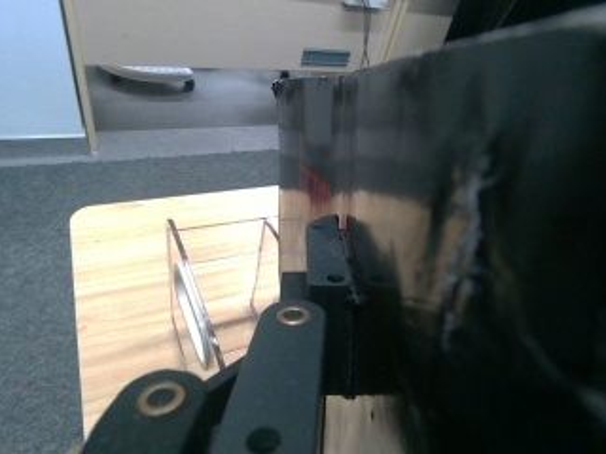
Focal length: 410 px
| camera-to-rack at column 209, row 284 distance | 0.44 meters |
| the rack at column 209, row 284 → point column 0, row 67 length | 1.28 meters |
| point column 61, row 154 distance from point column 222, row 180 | 0.58 meters |
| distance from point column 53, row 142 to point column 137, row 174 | 0.32 meters |
